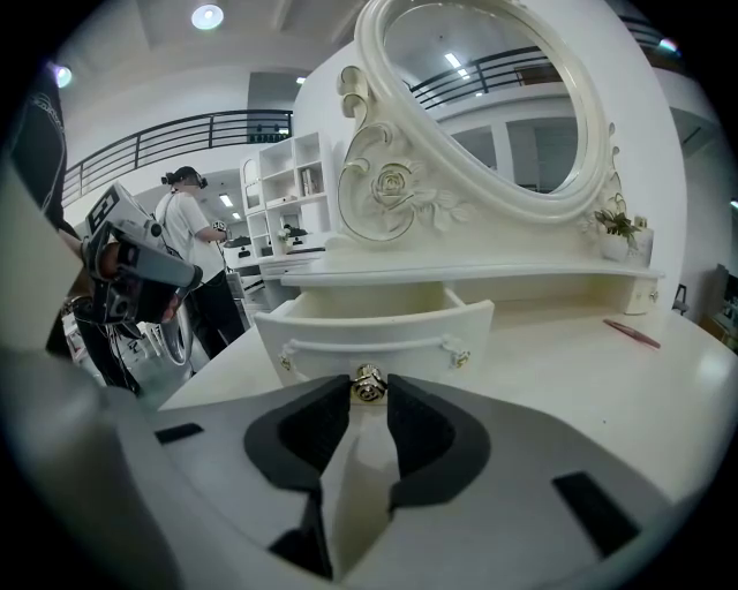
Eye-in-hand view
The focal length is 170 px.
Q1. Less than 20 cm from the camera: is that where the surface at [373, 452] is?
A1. yes

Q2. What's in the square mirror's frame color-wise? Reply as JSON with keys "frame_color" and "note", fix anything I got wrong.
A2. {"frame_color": "white", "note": "the mirror is rounded, not square"}

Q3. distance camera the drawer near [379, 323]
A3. approx. 10.8 cm

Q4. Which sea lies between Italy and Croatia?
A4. The Adriatic Sea

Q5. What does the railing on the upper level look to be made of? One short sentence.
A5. It looks like dark painted metal.

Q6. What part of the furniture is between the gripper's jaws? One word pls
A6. Knob

